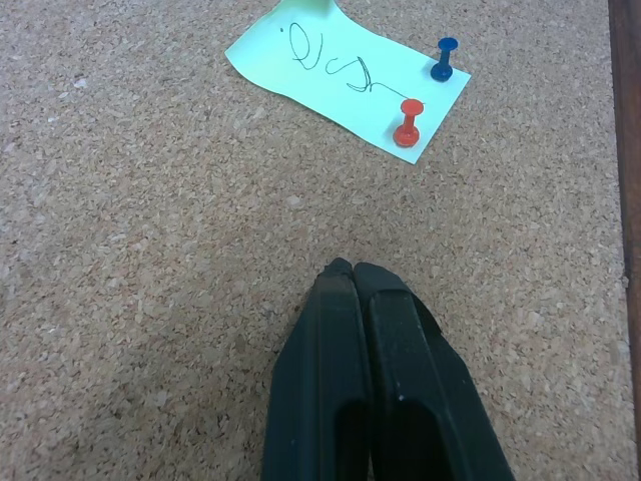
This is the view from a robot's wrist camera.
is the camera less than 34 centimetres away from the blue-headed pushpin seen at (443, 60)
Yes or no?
yes
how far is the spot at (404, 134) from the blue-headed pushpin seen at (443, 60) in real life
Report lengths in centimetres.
roughly 4 centimetres
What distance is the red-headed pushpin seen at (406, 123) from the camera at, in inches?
roughly 5 inches
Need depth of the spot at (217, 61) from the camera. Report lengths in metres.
roughly 0.14 metres
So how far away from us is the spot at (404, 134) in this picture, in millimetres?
roughly 126 millimetres
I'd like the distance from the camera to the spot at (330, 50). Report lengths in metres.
roughly 0.15 metres
